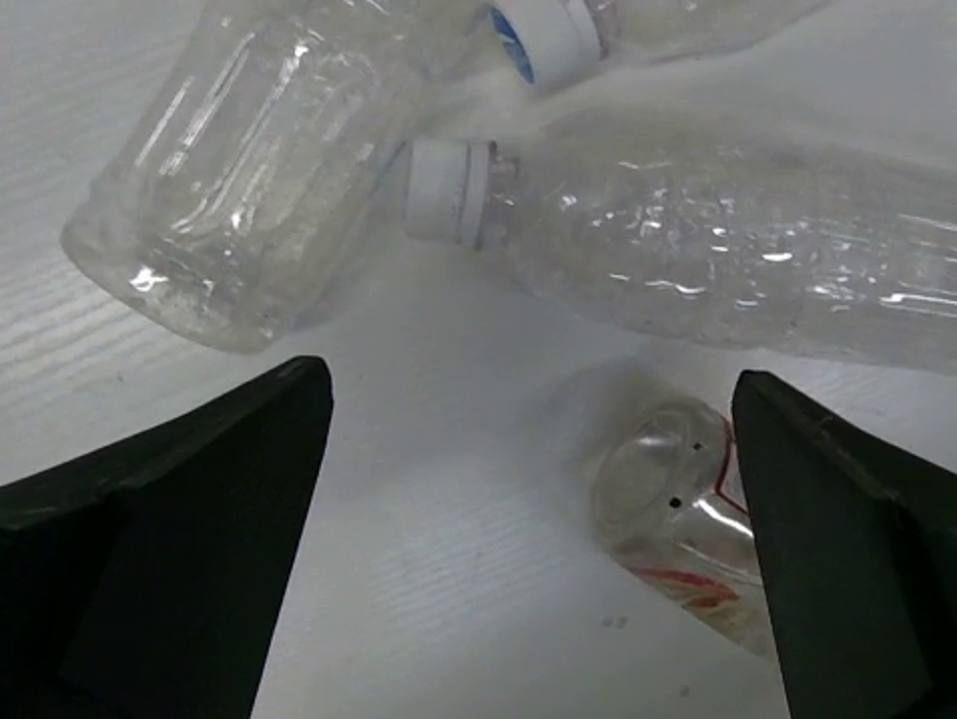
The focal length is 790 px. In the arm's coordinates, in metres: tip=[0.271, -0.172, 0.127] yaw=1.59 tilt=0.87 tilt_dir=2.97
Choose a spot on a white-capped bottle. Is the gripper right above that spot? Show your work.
White-capped bottle: at (669, 229)
Spot straight below the gripper: (469, 330)
Offset right in the picture ≈ 0.069 m
Offset up in the picture ≈ 0.034 m
Picture right, in the arm's axes = (cos(yaw), sin(yaw)) = (cos(1.59), sin(1.59)) = (-0.019, 1.000)
Picture up, in the arm's axes = (-sin(yaw), cos(yaw)) = (-1.000, -0.019)
Move = offset right × picture right + offset up × picture up = 0.069 × (-0.019, 1.000) + 0.034 × (-1.000, -0.019) = (-0.035, 0.068) m
Goal = tip + move = (0.271, -0.172) + (-0.035, 0.068) = (0.236, -0.104) m
Length of the move = √((-0.035)² + 0.068²) = 0.076 m
Lined up (within 0.02 m)? 0.076 ≥ 0.02, so no
